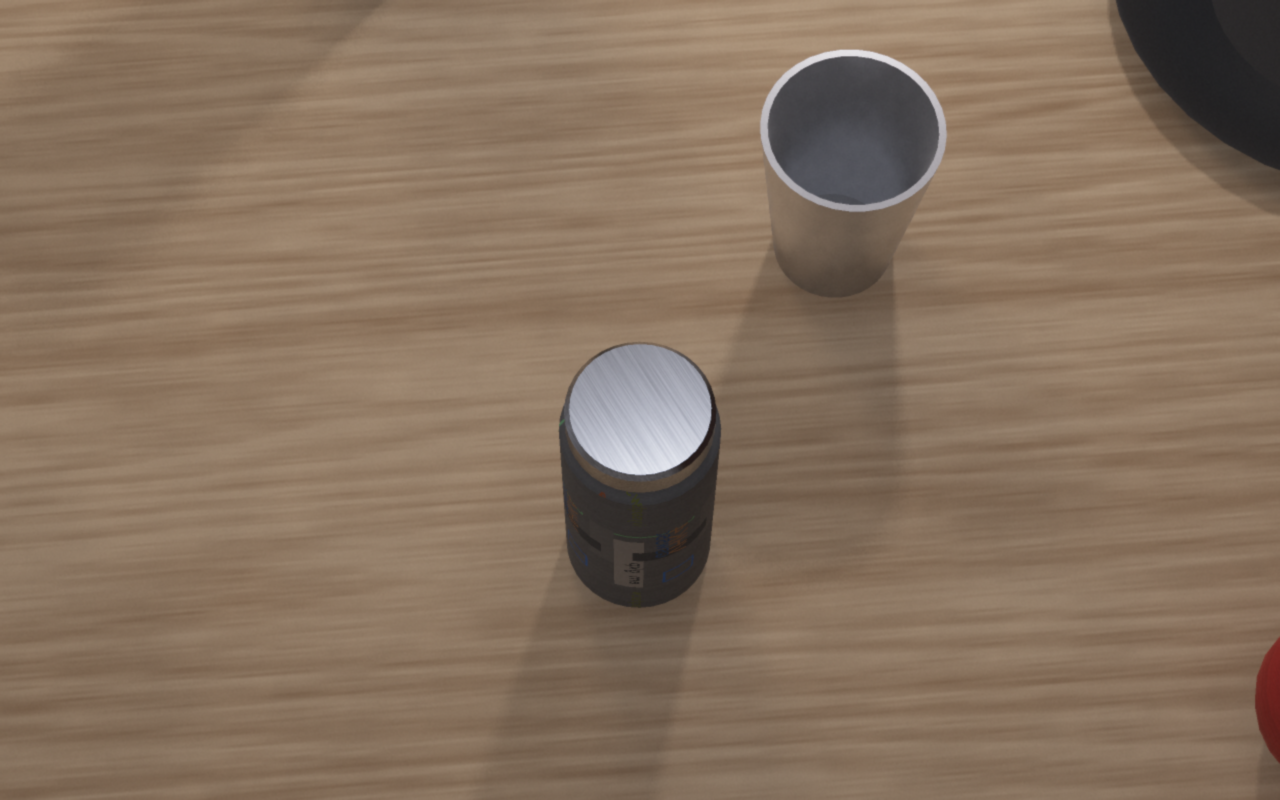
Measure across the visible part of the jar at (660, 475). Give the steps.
Real span ≈ 5.8 cm
Edges: (562, 475), (716, 475)
Span in the image = 716 - 562 = 154 px
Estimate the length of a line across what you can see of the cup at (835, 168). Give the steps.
Real span ≈ 7.3 cm
Edges: (761, 130), (916, 209)
Span in the image = √((916 - 761)² + (209 - 130)²) = 174 px
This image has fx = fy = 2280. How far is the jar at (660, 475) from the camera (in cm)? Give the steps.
Distance from the camera = focal length × real span / span in the image = 2280 × 5.8 / 154 = 85.9 cm
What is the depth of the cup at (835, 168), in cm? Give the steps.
Distance from the camera = focal length × real span / span in the image = 2280 × 7.3 / 174 = 95.7 cm
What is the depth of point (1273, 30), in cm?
108.2
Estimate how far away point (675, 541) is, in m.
0.898
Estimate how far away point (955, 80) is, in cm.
107.5
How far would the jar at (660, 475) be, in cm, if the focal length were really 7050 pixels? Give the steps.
Distance from the camera = focal length × real span / span in the image = 7050 × 5.8 / 154 = 265.5 cm
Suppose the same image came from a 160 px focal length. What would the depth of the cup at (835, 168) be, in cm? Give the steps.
Distance from the camera = focal length × real span / span in the image = 160 × 7.3 / 174 = 6.7 cm
